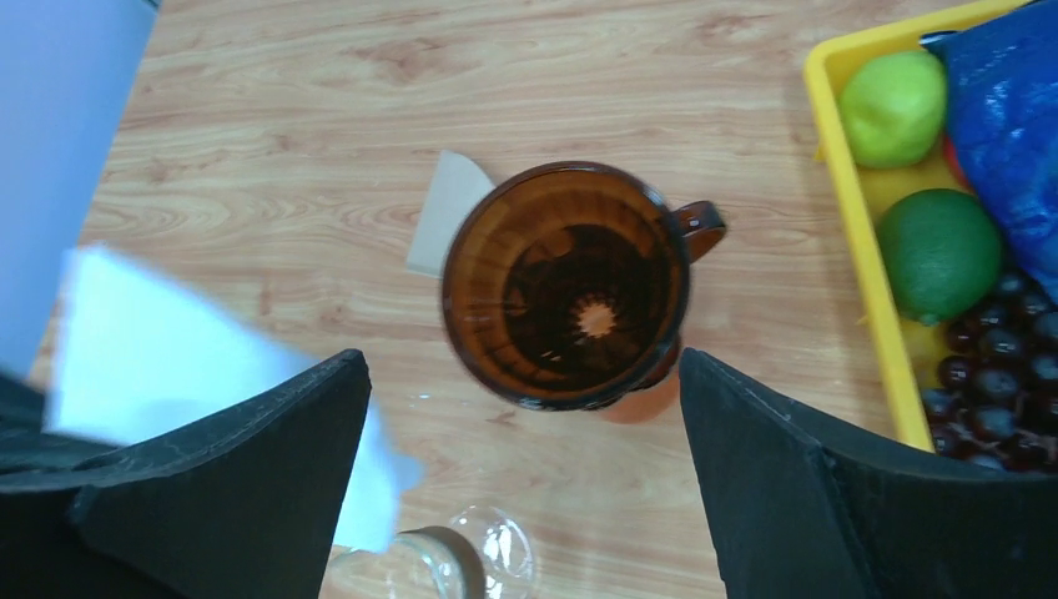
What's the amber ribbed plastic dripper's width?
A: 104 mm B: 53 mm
A: 104 mm
